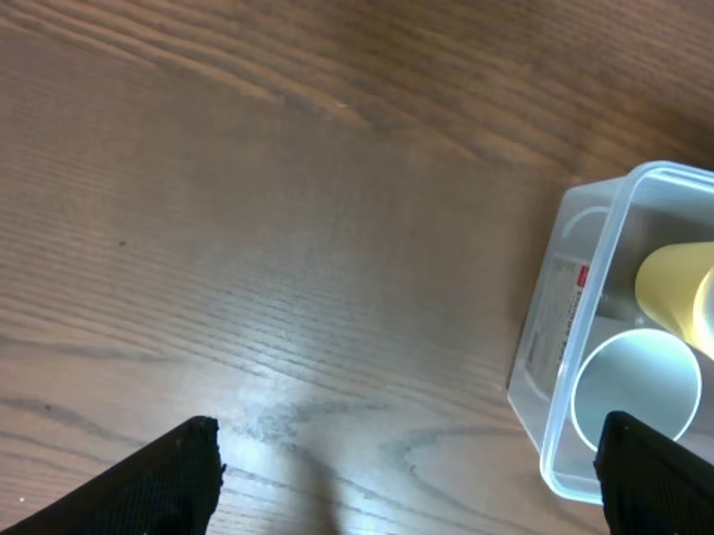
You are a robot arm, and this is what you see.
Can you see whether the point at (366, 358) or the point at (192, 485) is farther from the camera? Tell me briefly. The more distant is the point at (366, 358).
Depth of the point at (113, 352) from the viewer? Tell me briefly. Looks like 335 mm.
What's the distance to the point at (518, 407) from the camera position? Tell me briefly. Maybe 333 mm.
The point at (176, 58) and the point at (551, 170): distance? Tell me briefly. I get 253 mm.
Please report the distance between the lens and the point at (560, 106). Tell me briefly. About 316 mm from the camera.
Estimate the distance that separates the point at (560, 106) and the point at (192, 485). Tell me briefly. Around 319 mm, point to point.
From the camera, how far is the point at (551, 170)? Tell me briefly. The point at (551, 170) sits about 322 mm away.
